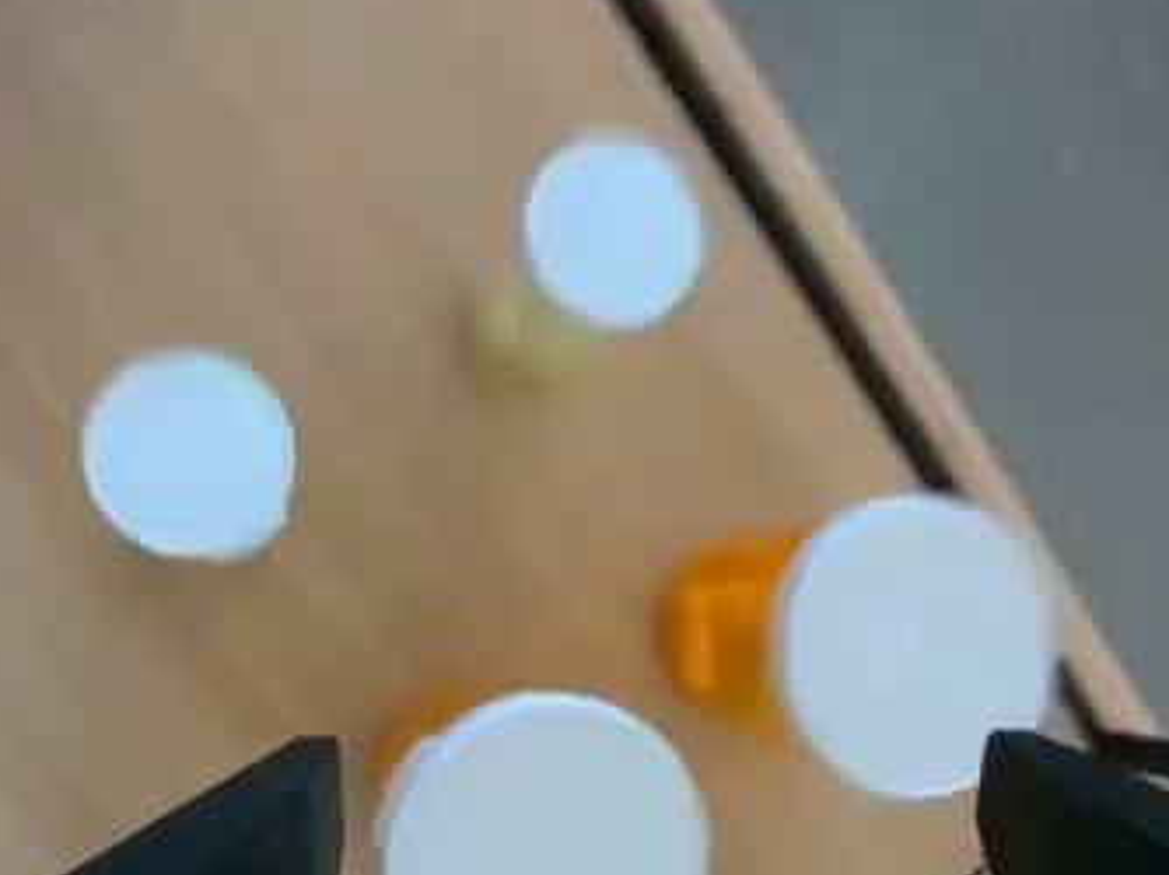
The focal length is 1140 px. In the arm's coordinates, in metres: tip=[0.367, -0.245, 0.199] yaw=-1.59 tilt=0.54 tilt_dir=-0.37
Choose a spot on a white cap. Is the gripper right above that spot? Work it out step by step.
White cap: pixel (544, 838)
Going straight down, the gripper lands at: (587, 789)
Offset right in the image ≈ -0.006 m
Offset up in the image ≈ -0.007 m
Image right, in the arm's axes = (cos(yaw), sin(yaw)) = (cos(-1.59), sin(-1.59)) = (-0.019, -1.000)
Image up, in the arm's axes = (-sin(yaw), cos(yaw)) = (1.000, -0.019)
Move = offset right × image right + offset up × image up = -0.006 × (-0.019, -1.000) + (-0.007) × (1.000, -0.019) = (-0.007, 0.006) m
New position = tip + move = (0.367, -0.245) + (-0.007, 0.006) = (0.360, -0.239) m
Length of the move = √((-0.007)² + 0.006²) = 0.009 m
Lined up (within 0.02 m)? 0.009 < 0.02, so yes
